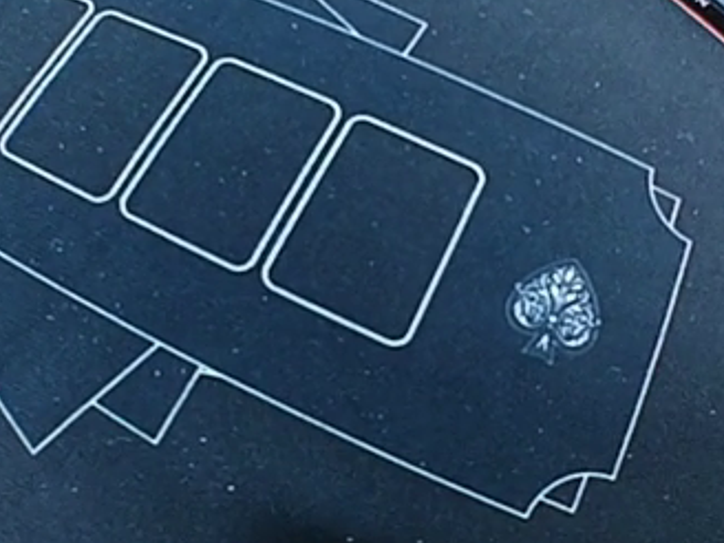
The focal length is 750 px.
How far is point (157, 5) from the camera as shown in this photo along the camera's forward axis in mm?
176

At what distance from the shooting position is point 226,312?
150mm

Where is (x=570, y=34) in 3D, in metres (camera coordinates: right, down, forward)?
(0.053, -0.061, 0.180)

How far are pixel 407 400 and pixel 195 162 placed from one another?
0.07 m

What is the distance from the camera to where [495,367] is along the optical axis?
0.488ft

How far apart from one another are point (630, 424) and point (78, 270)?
0.12 m

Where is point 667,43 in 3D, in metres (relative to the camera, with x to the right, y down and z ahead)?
(0.081, -0.061, 0.182)

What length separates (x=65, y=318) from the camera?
14.7cm

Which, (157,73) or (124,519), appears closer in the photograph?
(124,519)

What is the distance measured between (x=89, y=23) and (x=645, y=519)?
0.17 metres

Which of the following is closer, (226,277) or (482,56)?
(226,277)

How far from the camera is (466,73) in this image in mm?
174

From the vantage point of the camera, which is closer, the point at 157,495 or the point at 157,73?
the point at 157,495

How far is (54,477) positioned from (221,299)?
0.05 meters

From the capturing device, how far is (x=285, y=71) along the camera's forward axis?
17.1 centimetres

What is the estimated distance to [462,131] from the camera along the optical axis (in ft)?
0.55

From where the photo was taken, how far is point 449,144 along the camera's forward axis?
16.6 centimetres

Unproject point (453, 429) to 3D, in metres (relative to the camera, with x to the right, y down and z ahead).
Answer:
(0.018, 0.031, 0.144)

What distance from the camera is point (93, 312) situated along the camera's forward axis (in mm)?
148

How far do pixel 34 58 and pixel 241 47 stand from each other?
0.05m

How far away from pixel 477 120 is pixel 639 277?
51mm
